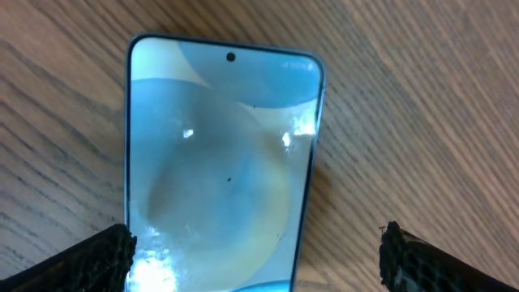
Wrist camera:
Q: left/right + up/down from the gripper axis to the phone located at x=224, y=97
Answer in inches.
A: left 0.5 and up 1.7
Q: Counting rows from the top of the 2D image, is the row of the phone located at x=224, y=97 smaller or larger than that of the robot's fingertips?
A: smaller
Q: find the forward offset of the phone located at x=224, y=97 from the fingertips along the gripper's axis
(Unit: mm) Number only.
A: 29
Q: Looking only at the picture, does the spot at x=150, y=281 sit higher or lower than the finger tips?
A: lower
